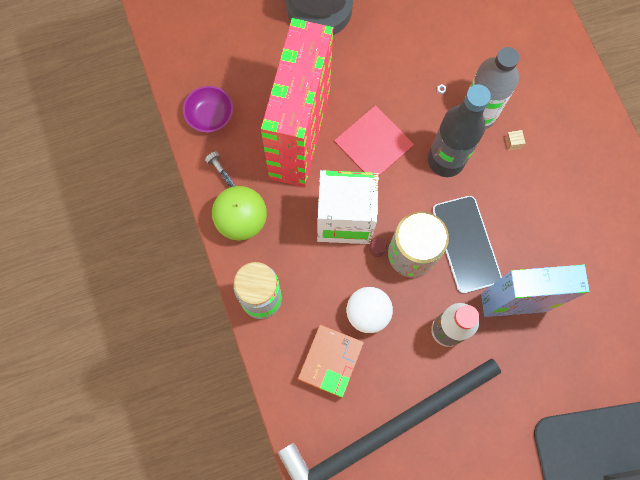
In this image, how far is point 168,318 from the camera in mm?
1692

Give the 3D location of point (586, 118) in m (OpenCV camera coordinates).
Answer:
(0.427, -0.195, 1.171)

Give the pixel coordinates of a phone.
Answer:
[468, 245]

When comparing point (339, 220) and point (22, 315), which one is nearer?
point (339, 220)

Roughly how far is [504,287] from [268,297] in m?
0.313

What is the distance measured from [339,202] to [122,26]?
114.2 cm

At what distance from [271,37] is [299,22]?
8.99 inches

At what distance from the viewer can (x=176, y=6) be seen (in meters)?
1.212

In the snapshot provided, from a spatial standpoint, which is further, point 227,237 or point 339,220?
point 227,237

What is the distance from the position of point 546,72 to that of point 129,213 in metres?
1.021

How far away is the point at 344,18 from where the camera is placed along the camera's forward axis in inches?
46.23

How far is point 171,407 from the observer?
1.643 m

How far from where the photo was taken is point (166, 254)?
5.672 feet

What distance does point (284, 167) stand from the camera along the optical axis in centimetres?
106.9

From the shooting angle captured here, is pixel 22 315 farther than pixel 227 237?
Yes

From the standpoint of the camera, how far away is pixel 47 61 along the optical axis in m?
1.848

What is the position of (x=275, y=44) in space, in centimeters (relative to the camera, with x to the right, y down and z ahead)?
(-7.3, -32.0, 119.7)

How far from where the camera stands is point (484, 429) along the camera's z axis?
1051mm
